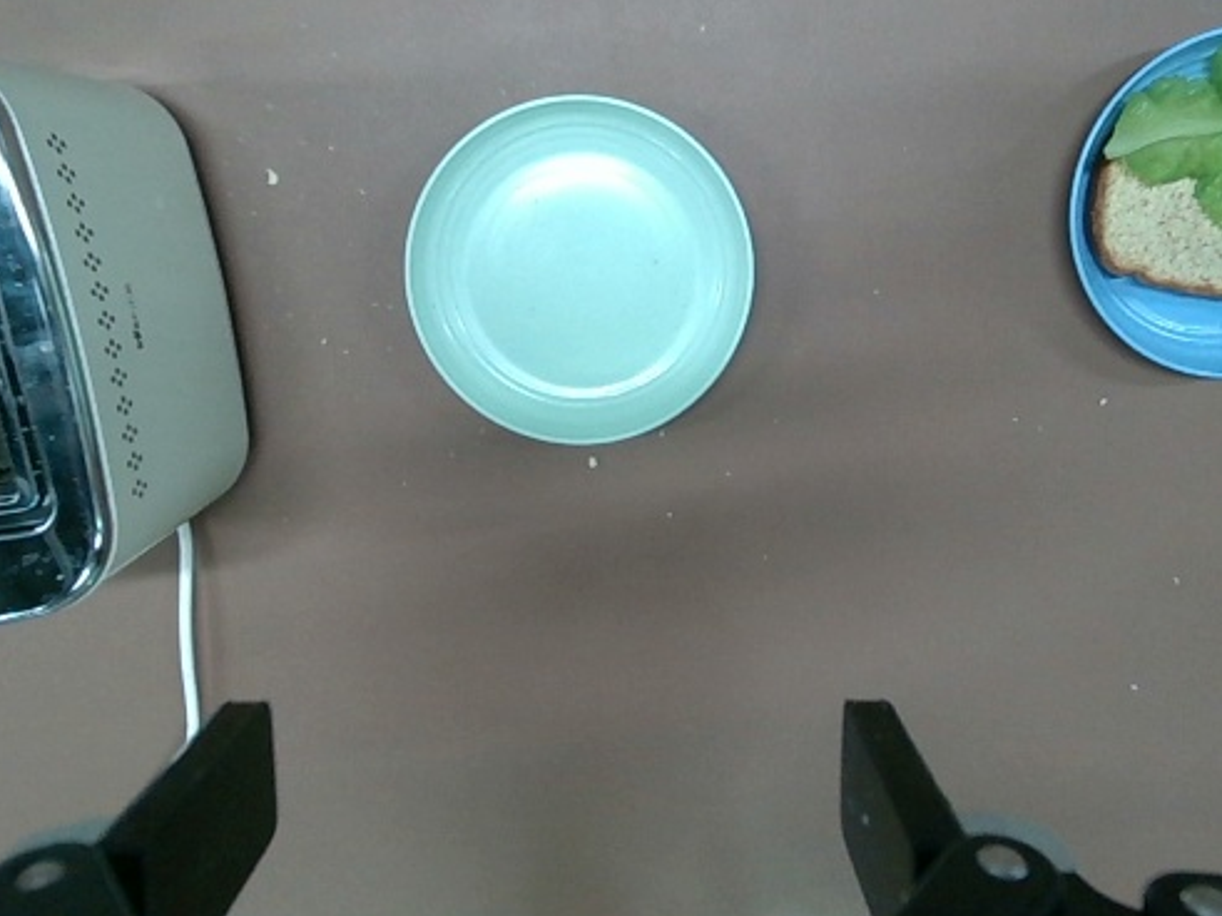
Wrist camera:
Suppose the left side of the image were blacked out. Would the toaster be hidden?
Yes.
To put the toaster dead centre, is aiming the camera a bit more to the right the correct fix?
No.
